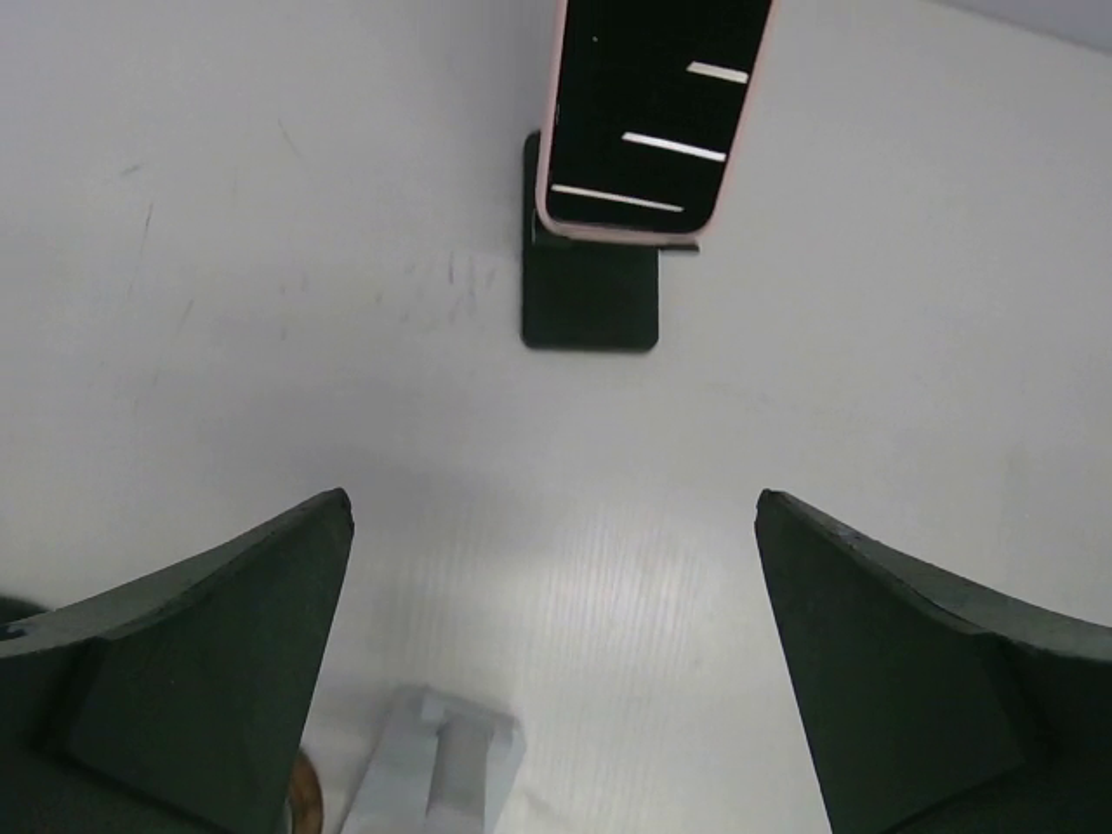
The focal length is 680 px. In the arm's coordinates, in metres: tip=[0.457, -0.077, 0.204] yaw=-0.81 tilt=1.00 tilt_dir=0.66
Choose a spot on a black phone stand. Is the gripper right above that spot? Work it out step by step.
Black phone stand: at (593, 299)
Going straight down, the gripper lands at: (497, 505)
Error right in the image: about 0.047 m
Error up in the image: about 0.103 m
Image right, in the arm's axes = (cos(yaw), sin(yaw)) = (cos(-0.81), sin(-0.81)) = (0.689, -0.724)
Image up, in the arm's axes = (-sin(yaw), cos(yaw)) = (0.724, 0.689)
Move = error right * image right + error up * image up = 0.047 * (0.689, -0.724) + 0.103 * (0.724, 0.689) = (0.107, 0.037) m
New position = tip + move = (0.457, -0.077) + (0.107, 0.037) = (0.564, -0.040) m
Length of the move = sqrt(0.107^2 + 0.037^2) = 0.113 m
Lined up (within 0.02 m)? 0.113 >= 0.02, so no
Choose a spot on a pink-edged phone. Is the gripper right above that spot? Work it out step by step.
Pink-edged phone: at (647, 113)
Going straight down, the gripper lands at: (497, 505)
Error right in the image: about 0.047 m
Error up in the image: about 0.144 m
Image right, in the arm's axes = (cos(yaw), sin(yaw)) = (cos(-0.81), sin(-0.81)) = (0.689, -0.724)
Image up, in the arm's axes = (-sin(yaw), cos(yaw)) = (0.724, 0.689)
Move = error right * image right + error up * image up = 0.047 * (0.689, -0.724) + 0.144 * (0.724, 0.689) = (0.137, 0.065) m
New position = tip + move = (0.457, -0.077) + (0.137, 0.065) = (0.594, -0.012) m
Length of the move = sqrt(0.137^2 + 0.065^2) = 0.152 m
Lined up (within 0.02 m)? 0.152 >= 0.02, so no
